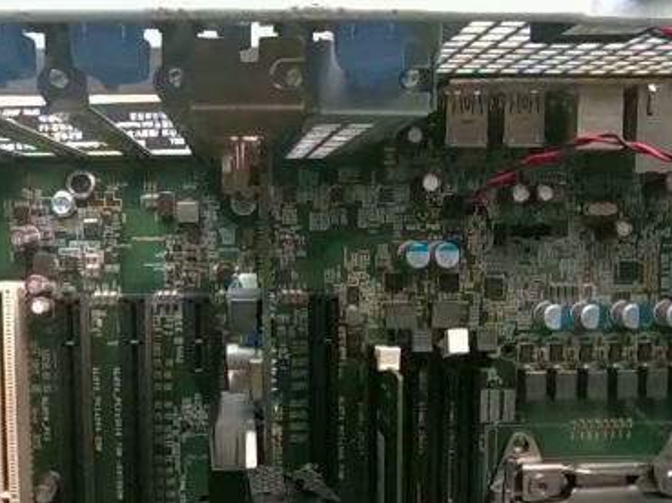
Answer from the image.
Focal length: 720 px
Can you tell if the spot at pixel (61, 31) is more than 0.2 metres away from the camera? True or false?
False.
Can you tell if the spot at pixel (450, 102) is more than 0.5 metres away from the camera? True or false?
False.
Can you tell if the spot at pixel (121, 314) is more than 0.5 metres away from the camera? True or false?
False.
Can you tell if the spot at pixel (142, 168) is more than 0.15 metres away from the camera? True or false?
True.
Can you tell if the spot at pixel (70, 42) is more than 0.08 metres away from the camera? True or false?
True.
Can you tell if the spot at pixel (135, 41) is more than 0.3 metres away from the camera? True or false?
False.
